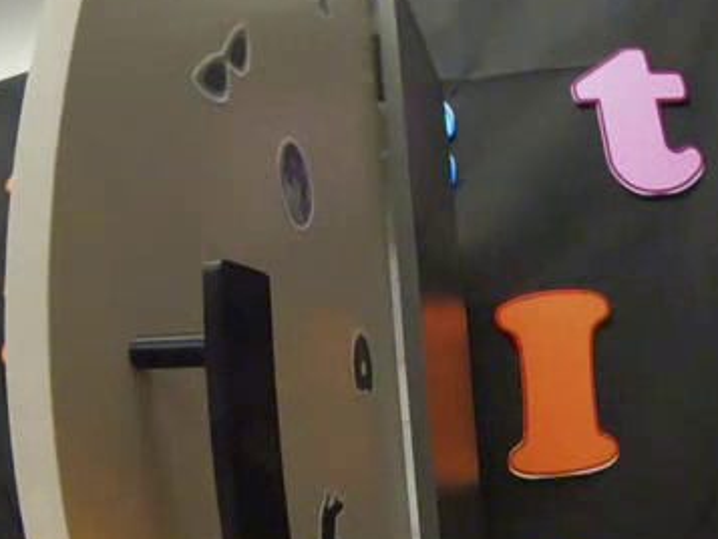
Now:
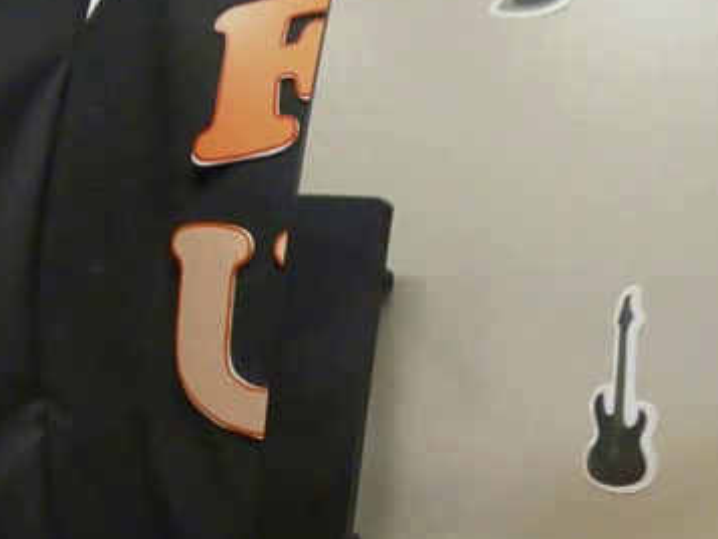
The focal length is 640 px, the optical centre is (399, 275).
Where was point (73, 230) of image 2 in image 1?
out of view
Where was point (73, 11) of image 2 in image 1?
out of view
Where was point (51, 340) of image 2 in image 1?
out of view
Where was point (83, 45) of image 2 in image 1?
out of view
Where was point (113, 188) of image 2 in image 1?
out of view
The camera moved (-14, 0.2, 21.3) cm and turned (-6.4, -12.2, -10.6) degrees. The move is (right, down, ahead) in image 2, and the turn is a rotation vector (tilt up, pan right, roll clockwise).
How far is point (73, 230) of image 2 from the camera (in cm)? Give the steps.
In image 1: out of view, so can't triangulate
Estimated depth: about 94.2 cm
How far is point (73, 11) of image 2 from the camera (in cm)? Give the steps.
In image 1: out of view, so can't triangulate
Estimated depth: about 101.1 cm
